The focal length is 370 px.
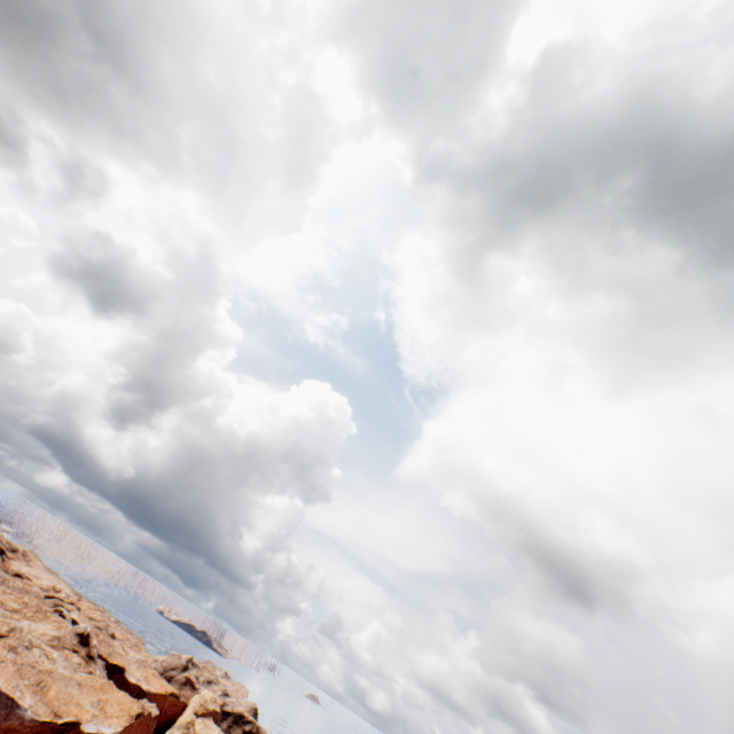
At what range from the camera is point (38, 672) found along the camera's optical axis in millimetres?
37125

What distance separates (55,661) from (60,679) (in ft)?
12.0

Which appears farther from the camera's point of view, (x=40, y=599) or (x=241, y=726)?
(x=241, y=726)

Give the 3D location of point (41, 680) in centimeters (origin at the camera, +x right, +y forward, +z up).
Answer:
(-3217, 3631, -3104)

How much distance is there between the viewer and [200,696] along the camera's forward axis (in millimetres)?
67750

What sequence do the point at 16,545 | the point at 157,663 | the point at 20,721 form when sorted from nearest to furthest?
the point at 20,721 < the point at 16,545 < the point at 157,663

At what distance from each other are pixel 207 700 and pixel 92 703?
41761 millimetres

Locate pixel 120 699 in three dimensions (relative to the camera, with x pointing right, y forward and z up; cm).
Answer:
(-2706, 4038, -3653)

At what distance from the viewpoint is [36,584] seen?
66062mm

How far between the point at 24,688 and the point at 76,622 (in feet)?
110

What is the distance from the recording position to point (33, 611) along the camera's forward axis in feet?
170

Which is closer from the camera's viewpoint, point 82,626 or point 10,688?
point 10,688

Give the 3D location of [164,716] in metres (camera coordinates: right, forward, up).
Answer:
(-34.06, 61.75, -58.76)

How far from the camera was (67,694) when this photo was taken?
1453 inches

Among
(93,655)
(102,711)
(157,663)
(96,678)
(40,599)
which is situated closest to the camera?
(102,711)

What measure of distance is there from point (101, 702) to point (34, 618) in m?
22.4

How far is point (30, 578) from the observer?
68812mm

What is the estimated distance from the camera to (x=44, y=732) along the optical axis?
30703mm

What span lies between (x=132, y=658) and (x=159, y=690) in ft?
43.9

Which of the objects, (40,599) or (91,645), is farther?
(40,599)

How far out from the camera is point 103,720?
1426 inches

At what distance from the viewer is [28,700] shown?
30.7 metres

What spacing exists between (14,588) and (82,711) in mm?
28951
